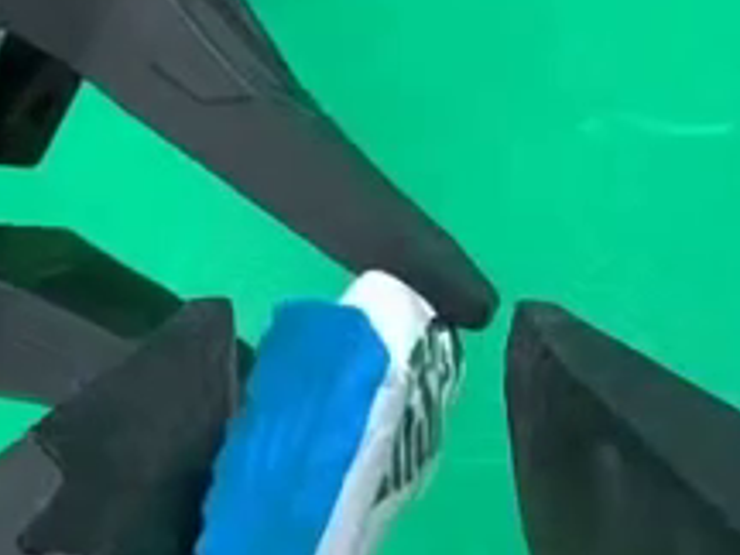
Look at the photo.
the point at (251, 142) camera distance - 12.7 cm
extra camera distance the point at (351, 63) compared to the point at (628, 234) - 7.8 cm
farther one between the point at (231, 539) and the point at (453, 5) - The point at (453, 5)
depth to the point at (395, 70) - 42.2 cm
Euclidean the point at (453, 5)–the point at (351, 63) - 4.5 cm
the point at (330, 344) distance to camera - 8.6 cm
